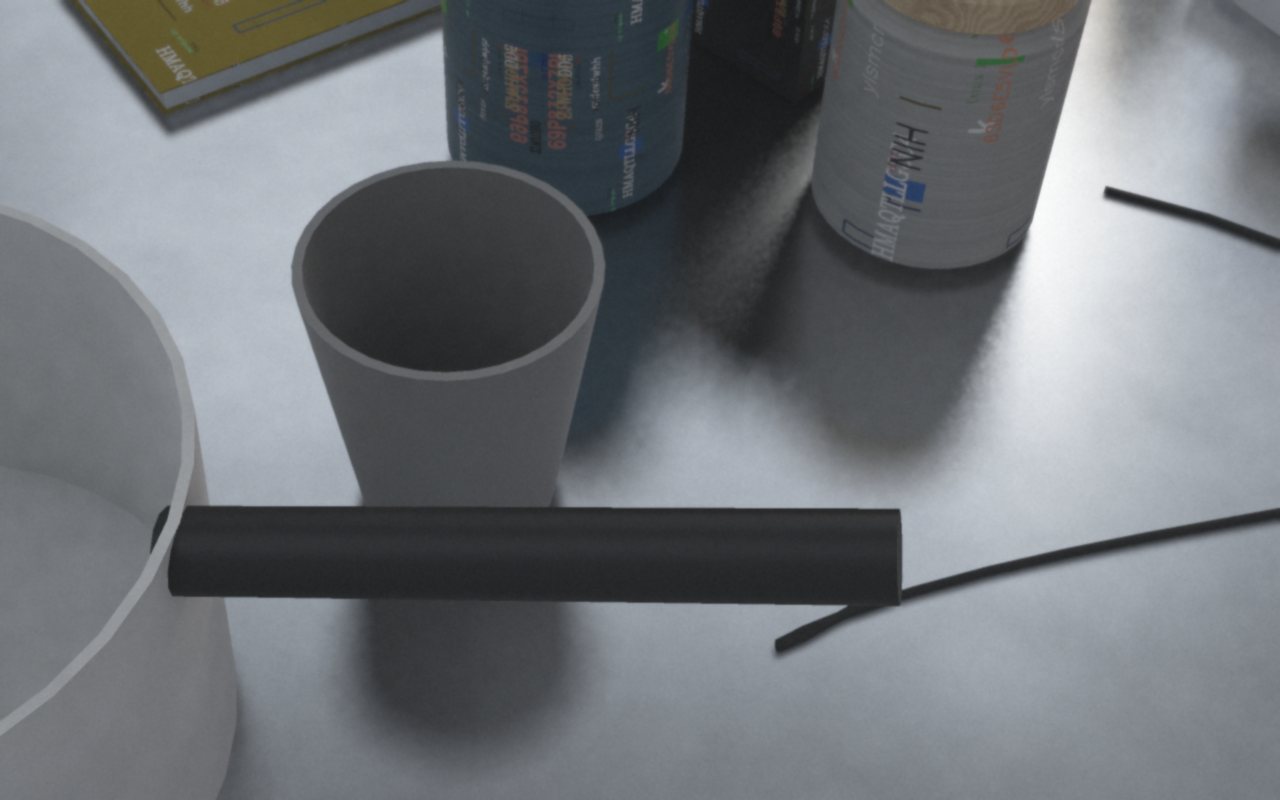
Using depth, how far is the cup at pixel (451,307) from the surface at (278,504)? I need it in inches.
3.2 inches.
Using depth, how far is the surface at (52,158) from the surface at (446,380)? I need it in inches.
10.3 inches.
Using depth, how far is the surface at (708,747) from the surface at (561,160)? I need it in inches.
8.6 inches.
Using depth, how far is the surface at (873,412) from the surface at (393,495)? I need it in inches.
6.5 inches.
Who's closer to the camera, the cup at pixel (451,307) or the surface at (446,380)?
The surface at (446,380).
Depth reading at the surface at (393,495)? I need it in inches.
22.3 inches.
From this vantage point, how far off is the surface at (708,747)? I need it in inches.
21.6 inches.
